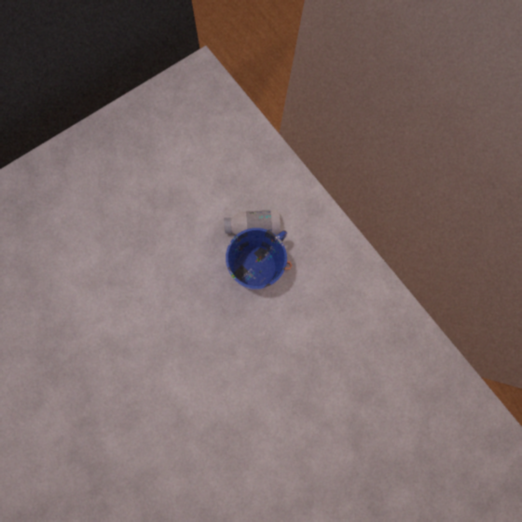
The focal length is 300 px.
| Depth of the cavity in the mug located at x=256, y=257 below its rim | 9.9 cm |
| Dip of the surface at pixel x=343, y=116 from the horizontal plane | 90° |
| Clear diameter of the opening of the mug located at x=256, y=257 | 9.2 cm |
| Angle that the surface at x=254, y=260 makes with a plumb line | 90° |
